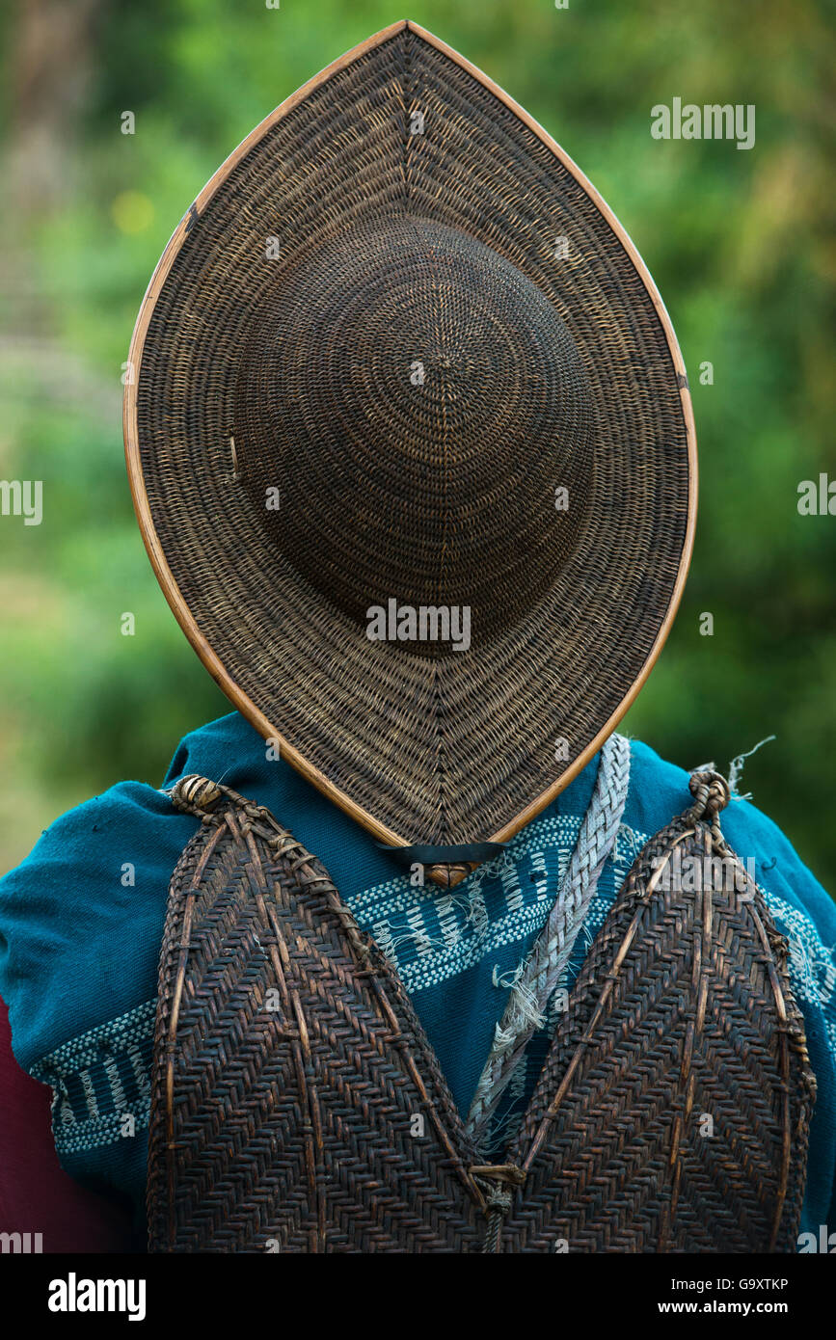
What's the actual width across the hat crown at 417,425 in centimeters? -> 19.4
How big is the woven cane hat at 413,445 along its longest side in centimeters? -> 44.8
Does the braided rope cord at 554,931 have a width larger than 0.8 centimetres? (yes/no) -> yes
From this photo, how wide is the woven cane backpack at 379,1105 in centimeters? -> 35.6
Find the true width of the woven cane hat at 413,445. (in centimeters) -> 31.2
